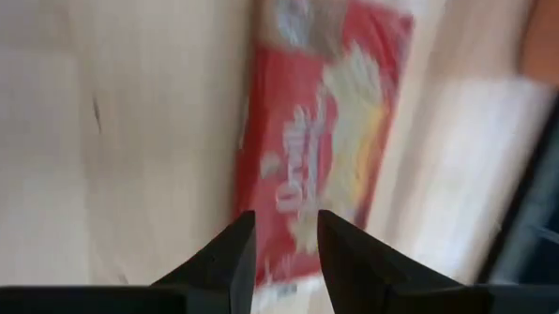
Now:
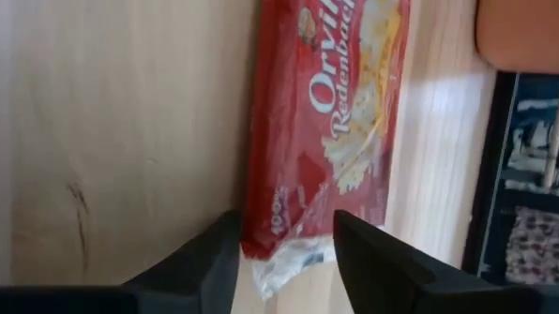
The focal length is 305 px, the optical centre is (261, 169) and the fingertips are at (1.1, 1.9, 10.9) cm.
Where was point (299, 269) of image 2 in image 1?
[275, 296]
